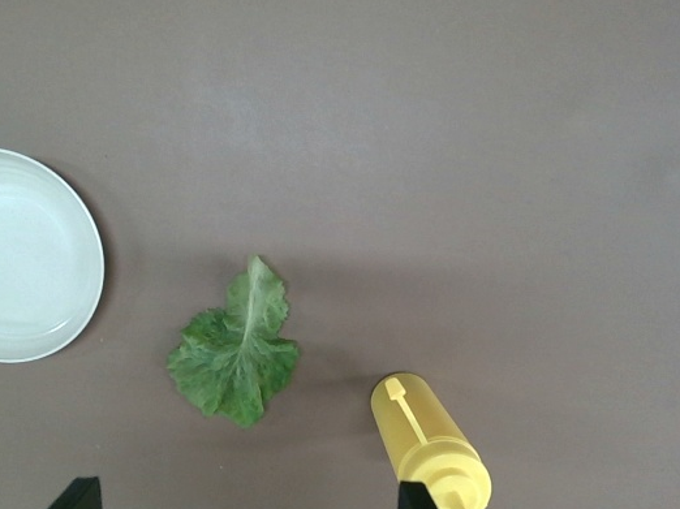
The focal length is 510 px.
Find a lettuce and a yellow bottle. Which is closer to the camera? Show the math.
Lettuce: at (236, 350), depth: about 48.4 cm
Yellow bottle: at (431, 441), depth: about 36.6 cm
Depths: 36.6 < 48.4
Closer: yellow bottle
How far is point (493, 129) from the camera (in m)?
0.454
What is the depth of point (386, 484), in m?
0.538
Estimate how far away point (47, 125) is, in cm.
45.4
